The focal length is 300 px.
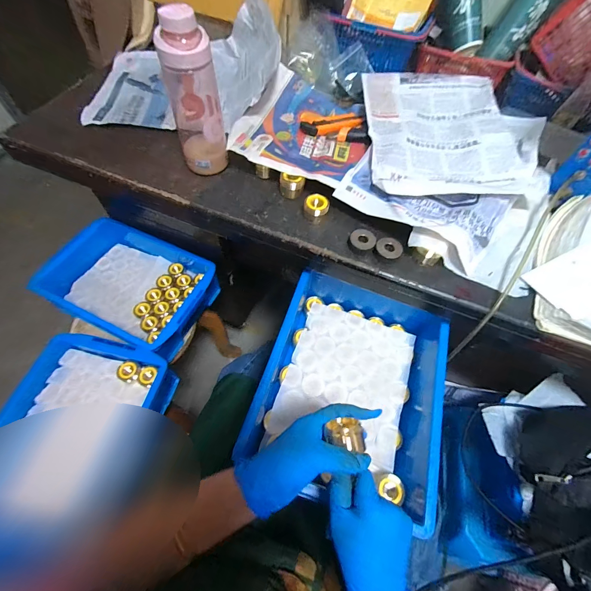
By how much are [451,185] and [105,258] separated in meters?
0.809

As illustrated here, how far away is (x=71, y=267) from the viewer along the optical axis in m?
0.721

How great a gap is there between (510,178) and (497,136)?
0.320 ft

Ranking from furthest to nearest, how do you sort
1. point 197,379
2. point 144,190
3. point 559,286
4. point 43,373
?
point 197,379 > point 43,373 > point 144,190 > point 559,286

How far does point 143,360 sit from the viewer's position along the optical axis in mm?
589

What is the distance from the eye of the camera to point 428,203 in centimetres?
47.9

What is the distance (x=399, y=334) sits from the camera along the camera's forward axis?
1.896ft

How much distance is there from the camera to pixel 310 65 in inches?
26.89

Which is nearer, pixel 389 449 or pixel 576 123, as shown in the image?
pixel 389 449

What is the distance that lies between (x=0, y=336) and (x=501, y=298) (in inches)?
63.08

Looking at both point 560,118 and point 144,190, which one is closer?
point 144,190

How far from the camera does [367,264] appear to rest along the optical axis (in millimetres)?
460

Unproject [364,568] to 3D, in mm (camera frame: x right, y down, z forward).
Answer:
(64, 254, 281)

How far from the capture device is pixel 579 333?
0.408 m

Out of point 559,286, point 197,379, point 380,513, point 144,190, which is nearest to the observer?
point 380,513

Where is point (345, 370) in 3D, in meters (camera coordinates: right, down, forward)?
(0.091, 0.136, 0.543)

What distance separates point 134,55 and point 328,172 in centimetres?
58.7

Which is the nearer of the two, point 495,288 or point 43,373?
point 495,288

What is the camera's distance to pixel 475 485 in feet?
1.980

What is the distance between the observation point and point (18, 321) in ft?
3.798

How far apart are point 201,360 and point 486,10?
129.2 cm

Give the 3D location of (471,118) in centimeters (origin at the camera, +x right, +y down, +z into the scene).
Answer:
(32.7, -32.8, 56.0)

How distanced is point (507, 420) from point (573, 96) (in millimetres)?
636
